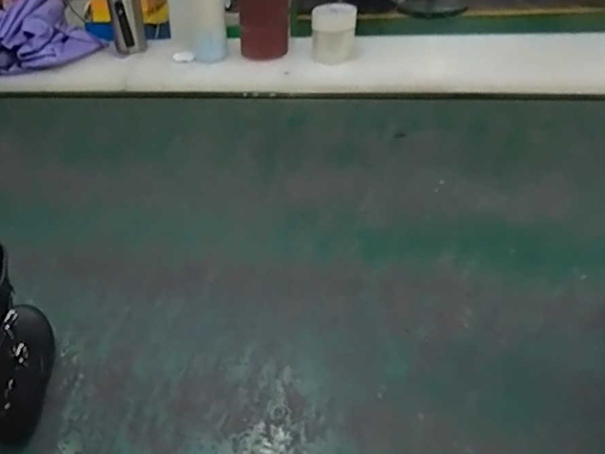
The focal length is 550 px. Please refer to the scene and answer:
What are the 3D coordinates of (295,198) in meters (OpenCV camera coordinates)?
(-0.015, -0.042, 0.836)

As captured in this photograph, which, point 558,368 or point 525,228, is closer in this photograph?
point 558,368

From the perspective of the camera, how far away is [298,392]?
1.817ft

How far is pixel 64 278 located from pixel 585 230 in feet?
2.222

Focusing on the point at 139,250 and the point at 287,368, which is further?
the point at 139,250

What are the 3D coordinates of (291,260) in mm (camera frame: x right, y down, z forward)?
(-18, 44, 717)

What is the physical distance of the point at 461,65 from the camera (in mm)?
1238

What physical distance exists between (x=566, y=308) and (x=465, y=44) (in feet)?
2.387

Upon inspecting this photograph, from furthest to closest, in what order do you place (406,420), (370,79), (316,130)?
1. (370,79)
2. (316,130)
3. (406,420)

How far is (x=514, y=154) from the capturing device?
93.6cm

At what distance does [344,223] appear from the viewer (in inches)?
31.01

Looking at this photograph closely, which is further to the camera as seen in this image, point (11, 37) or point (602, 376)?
point (11, 37)

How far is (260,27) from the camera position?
1.129m

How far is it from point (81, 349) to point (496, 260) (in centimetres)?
50.5

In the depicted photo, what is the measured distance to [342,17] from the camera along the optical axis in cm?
117.0

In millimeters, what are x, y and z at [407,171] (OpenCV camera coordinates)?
(154, -86, 899)

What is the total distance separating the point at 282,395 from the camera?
1.807 feet

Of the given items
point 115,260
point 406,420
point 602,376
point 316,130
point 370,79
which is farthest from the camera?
point 370,79

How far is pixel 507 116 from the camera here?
1.020m

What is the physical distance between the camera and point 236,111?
1.063 metres

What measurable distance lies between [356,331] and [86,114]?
0.701m

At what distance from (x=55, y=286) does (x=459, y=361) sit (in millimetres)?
476

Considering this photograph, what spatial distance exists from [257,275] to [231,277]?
0.033 metres
